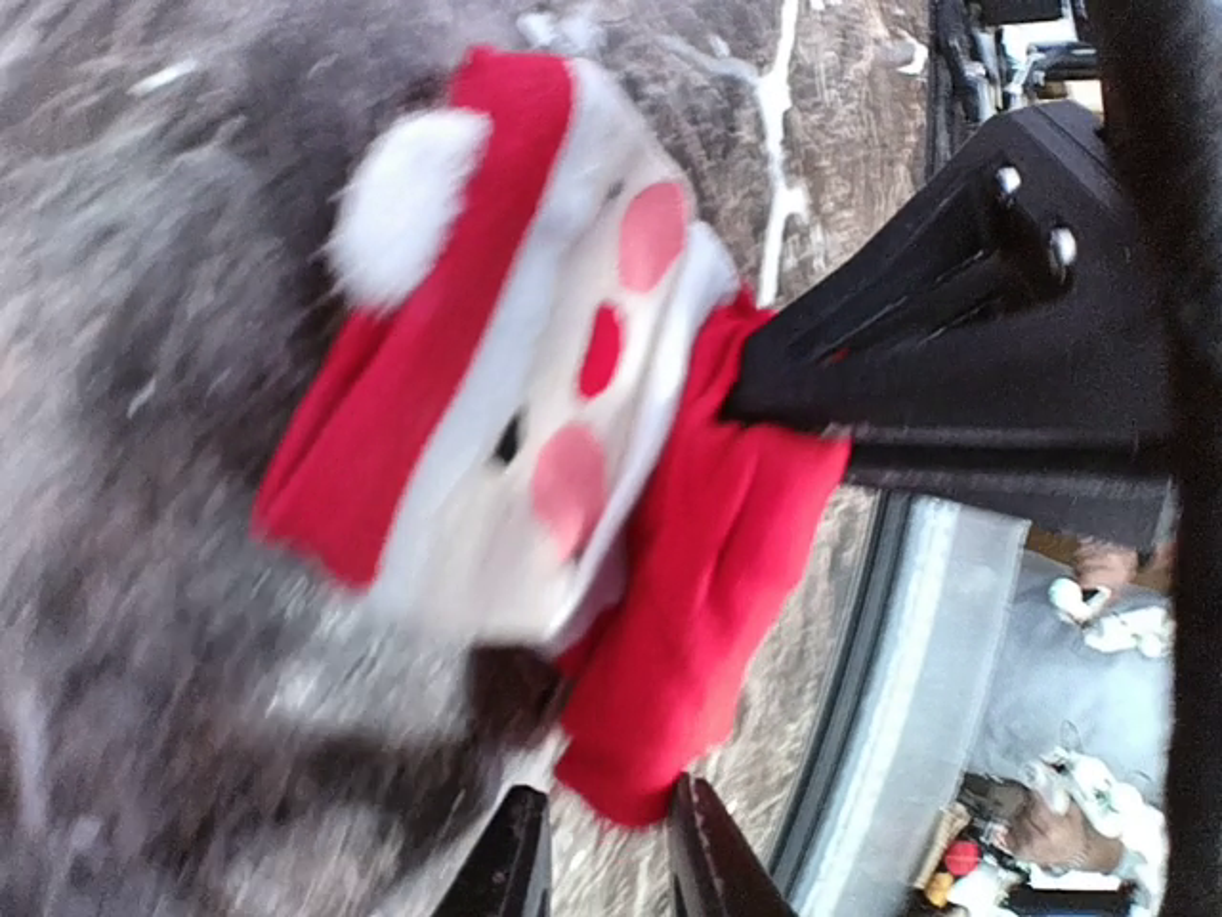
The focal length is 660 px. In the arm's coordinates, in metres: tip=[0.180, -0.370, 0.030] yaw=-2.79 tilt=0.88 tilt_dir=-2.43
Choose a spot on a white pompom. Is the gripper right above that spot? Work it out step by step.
White pompom: at (405, 195)
Where the gripper would land: (610, 809)
Offset right in the picture ~ -0.027 m
Offset up in the picture ~ 0.086 m
Picture right, in the arm's axes = (cos(yaw), sin(yaw)) = (cos(-2.79), sin(-2.79)) = (-0.939, -0.344)
Picture up, in the arm's axes = (-sin(yaw), cos(yaw)) = (0.344, -0.939)
Move = offset right * picture right + offset up * picture up = -0.027 * (-0.939, -0.344) + 0.086 * (0.344, -0.939) = (0.055, -0.071) m
Goal = tip + move = (0.180, -0.370) + (0.055, -0.071) = (0.235, -0.441) m
Length of the move = sqrt(0.055**2 + (-0.071)**2) = 0.090 m
Lined up (within 0.02 m)? 0.090 >= 0.02, so no
